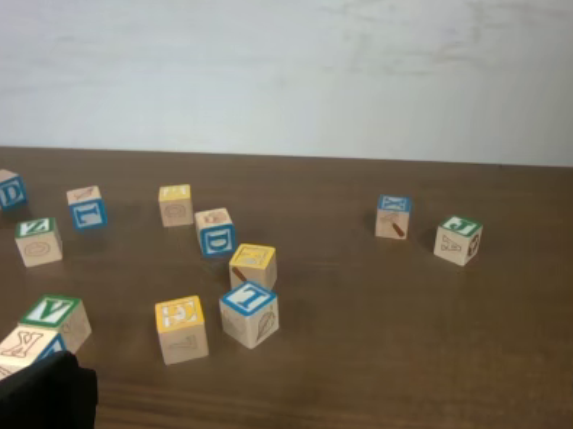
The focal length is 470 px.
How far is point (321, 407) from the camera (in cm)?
29.2
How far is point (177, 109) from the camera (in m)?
0.628
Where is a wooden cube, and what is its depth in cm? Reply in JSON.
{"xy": [179, 322], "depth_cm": 31.8}
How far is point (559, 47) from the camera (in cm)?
55.8
